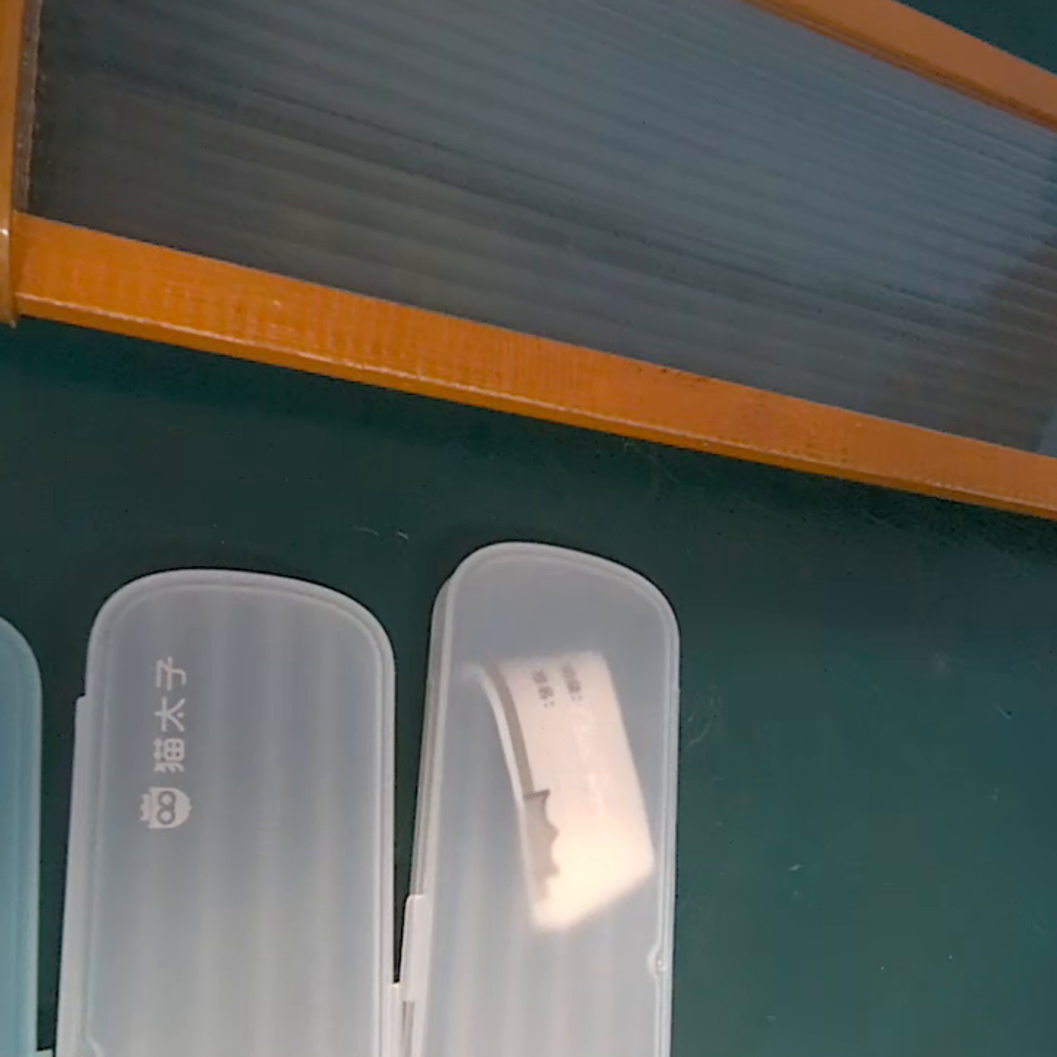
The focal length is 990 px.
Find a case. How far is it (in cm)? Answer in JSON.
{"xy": [543, 857], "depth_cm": 26.8}
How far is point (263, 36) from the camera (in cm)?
27.7
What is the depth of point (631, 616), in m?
0.292
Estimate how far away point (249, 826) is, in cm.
23.6
